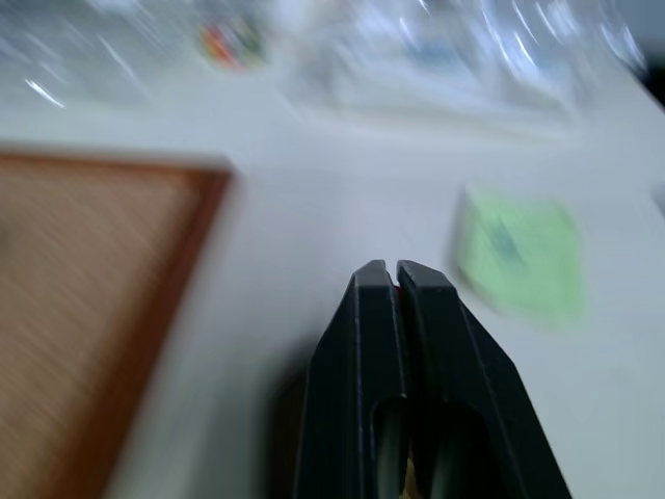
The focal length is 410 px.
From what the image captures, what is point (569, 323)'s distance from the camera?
0.568 ft

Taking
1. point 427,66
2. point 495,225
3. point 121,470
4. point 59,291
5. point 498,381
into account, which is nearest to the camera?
point 498,381

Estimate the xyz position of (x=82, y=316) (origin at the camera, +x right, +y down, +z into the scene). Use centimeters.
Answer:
(-9.8, 2.7, 16.3)

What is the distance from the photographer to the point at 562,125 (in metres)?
0.288

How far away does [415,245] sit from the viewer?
0.201 m

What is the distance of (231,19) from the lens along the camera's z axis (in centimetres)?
38.5

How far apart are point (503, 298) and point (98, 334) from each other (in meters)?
0.168

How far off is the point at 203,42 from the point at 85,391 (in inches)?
12.50

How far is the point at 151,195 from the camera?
215 mm

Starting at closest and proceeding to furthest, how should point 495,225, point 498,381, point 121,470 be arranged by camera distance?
point 498,381
point 121,470
point 495,225

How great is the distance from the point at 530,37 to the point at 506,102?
44mm

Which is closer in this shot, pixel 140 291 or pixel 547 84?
pixel 140 291

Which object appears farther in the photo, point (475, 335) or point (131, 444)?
point (131, 444)

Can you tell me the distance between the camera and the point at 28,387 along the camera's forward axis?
5.56 inches

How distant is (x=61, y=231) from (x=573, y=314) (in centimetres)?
23.7

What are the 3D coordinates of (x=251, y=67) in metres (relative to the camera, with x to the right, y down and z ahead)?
(-0.062, -0.151, 0.337)

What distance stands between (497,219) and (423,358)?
17.0cm

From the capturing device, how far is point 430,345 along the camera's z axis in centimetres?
6.3

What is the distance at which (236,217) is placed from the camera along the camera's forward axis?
0.689ft

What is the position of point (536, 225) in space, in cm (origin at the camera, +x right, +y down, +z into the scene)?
(11.0, -1.3, 21.4)

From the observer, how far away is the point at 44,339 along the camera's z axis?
0.154 m

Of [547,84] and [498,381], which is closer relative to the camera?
[498,381]

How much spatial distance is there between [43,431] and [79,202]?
11.9 cm
